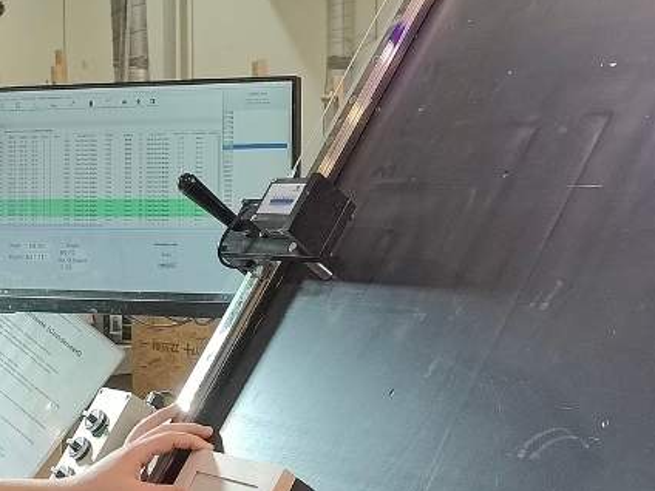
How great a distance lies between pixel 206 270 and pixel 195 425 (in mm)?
716

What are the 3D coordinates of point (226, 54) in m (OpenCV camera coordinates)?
(-0.67, -1.25, 8.77)

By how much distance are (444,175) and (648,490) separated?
0.47 meters

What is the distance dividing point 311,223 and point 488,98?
0.71 feet

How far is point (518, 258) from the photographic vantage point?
1191 mm

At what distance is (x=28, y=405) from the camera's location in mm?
2120

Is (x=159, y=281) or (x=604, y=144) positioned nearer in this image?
(x=604, y=144)

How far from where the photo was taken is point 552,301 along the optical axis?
3.71ft

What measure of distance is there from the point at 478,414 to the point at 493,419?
0.06ft

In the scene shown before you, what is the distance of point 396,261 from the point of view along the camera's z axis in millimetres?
1310

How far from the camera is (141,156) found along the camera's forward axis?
2037 mm

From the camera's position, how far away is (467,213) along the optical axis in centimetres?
128

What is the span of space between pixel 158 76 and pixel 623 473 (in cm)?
775

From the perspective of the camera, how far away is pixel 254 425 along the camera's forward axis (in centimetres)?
127

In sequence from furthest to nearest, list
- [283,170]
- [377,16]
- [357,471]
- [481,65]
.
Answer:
[283,170]
[377,16]
[481,65]
[357,471]

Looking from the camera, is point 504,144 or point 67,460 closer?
point 504,144

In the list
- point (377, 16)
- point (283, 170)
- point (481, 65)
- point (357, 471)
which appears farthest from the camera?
point (283, 170)

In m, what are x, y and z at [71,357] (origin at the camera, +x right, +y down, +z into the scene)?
(-0.42, 0.18, 2.12)

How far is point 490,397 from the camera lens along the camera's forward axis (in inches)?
43.6

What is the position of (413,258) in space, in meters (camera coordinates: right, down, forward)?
(0.08, 0.01, 1.29)

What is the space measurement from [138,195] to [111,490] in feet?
2.78

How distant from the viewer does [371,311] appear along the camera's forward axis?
1.29 metres

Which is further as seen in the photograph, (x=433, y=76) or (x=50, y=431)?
(x=50, y=431)
